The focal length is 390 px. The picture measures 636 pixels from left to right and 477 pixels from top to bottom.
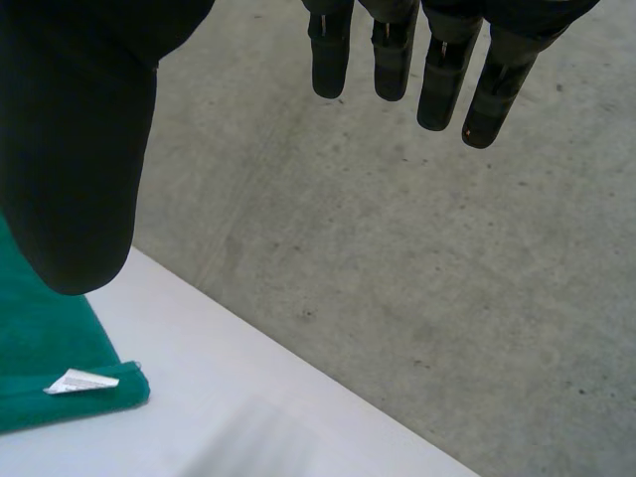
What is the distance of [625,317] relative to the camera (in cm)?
59.0

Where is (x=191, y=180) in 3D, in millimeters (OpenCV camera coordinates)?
(-232, -103, 737)

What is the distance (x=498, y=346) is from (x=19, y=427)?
628mm

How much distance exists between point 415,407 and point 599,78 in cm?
59.5

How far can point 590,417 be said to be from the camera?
61.0 centimetres

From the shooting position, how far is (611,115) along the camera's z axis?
57.8 centimetres

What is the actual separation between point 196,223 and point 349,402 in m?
0.423

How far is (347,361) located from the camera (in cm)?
69.1

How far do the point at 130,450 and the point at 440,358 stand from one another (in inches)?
18.89

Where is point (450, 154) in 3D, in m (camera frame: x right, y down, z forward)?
(0.221, -0.131, 0.633)

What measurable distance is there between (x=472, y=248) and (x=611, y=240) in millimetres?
200

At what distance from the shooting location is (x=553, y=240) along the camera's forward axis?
0.606 m

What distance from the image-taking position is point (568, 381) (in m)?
0.613

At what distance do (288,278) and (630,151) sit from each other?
22.39 inches

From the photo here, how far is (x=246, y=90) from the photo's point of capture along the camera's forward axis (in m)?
0.703

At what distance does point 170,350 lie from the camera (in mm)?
540

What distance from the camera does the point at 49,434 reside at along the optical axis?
1.128 ft

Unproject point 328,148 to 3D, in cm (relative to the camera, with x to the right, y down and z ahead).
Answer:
(2.4, -15.0, 67.6)
